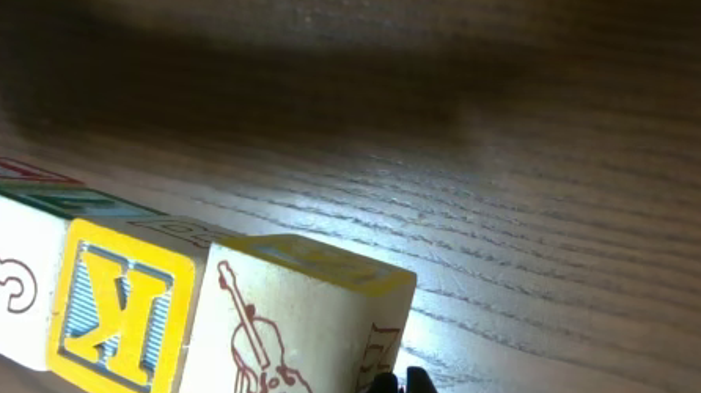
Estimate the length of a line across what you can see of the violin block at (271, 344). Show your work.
True size ≈ 3.3 cm
Edges: (195, 322), (373, 375)
Size in pixels = √((373 - 195)² + (375 - 322)²) = 186 px
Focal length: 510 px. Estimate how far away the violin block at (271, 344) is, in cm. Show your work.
Distance = focal length · true size / size in pixels = 510 · 3.3 / 186 = 9.0 cm
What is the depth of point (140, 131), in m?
0.163
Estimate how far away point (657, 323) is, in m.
0.152
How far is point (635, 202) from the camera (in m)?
0.142
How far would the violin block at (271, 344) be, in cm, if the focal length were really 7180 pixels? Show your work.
Distance = focal length · true size / size in pixels = 7180 · 3.3 / 186 = 127.4 cm
